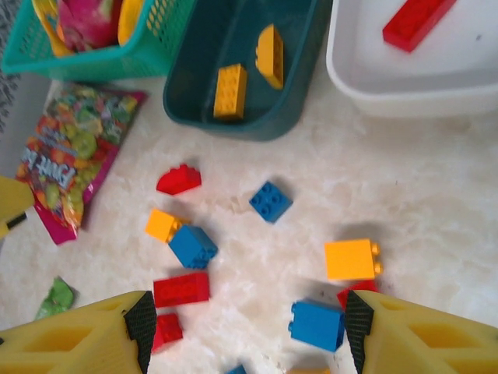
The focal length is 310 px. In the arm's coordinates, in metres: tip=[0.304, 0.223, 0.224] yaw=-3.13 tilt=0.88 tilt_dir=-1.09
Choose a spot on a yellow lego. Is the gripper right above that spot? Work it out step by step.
Yellow lego: pixel (350, 259)
Where the gripper would land: (364, 291)
Offset right in the picture ≈ -0.004 m
Offset up in the picture ≈ 0.026 m
Picture right, in the arm's axes = (cos(yaw), sin(yaw)) = (cos(-3.13), sin(-3.13)) = (-1.000, -0.012)
Picture up, in the arm's axes = (-sin(yaw), cos(yaw)) = (0.012, -1.000)
Move = offset right · picture right + offset up · picture up = -0.004 · (-1.000, -0.012) + 0.026 · (0.012, -1.000) = (0.004, -0.026) m
New position = tip + move = (0.304, 0.223) + (0.004, -0.026) = (0.308, 0.197) m
Distance to move = √(0.004² + (-0.026)²) = 0.026 m
Lined up (within 0.02 m)? 0.026 ≥ 0.02, so no
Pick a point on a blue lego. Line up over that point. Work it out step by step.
Blue lego: pixel (317, 325)
Where the gripper would land: (364, 291)
Offset right in the picture ≈ -0.036 m
Offset up in the picture ≈ -0.027 m
Picture right, in the arm's axes = (cos(yaw), sin(yaw)) = (cos(-3.13), sin(-3.13)) = (-1.000, -0.012)
Picture up, in the arm's axes = (-sin(yaw), cos(yaw)) = (0.012, -1.000)
Move = offset right · picture right + offset up · picture up = -0.036 · (-1.000, -0.012) + (-0.027) · (0.012, -1.000) = (0.036, 0.027) m
New position = tip + move = (0.304, 0.223) + (0.036, 0.027) = (0.340, 0.250) m
Distance to move = √(0.036² + 0.027²) = 0.045 m
Lined up before the move (within 0.02 m)? 0.045 ≥ 0.02, so no
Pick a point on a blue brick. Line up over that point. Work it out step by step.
Blue brick: pixel (191, 245)
Where the gripper would land: (364, 291)
Offset right in the picture ≈ -0.169 m
Offset up in the picture ≈ 0.049 m
Picture right, in the arm's axes = (cos(yaw), sin(yaw)) = (cos(-3.13), sin(-3.13)) = (-1.000, -0.012)
Picture up, in the arm's axes = (-sin(yaw), cos(yaw)) = (0.012, -1.000)
Move = offset right · picture right + offset up · picture up = -0.169 · (-1.000, -0.012) + 0.049 · (0.012, -1.000) = (0.170, -0.047) m
New position = tip + move = (0.304, 0.223) + (0.170, -0.047) = (0.474, 0.176) m
Distance to move = √(0.170² + (-0.047)²) = 0.176 m
Lined up before the move (within 0.02 m)? 0.176 ≥ 0.02, so no
